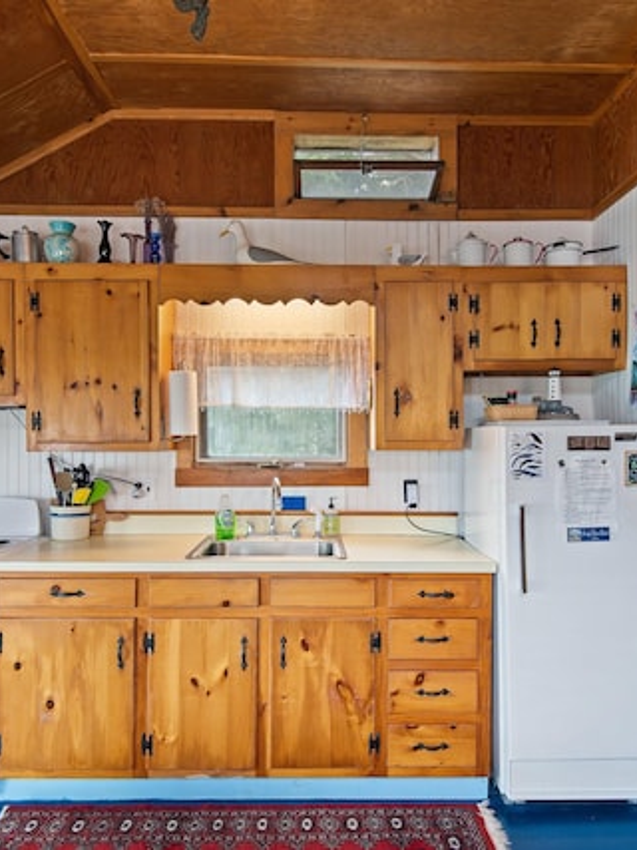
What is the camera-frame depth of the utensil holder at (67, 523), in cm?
320.3
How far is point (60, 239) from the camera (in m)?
3.139
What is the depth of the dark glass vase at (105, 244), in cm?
325.6
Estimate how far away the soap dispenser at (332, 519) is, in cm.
334.0
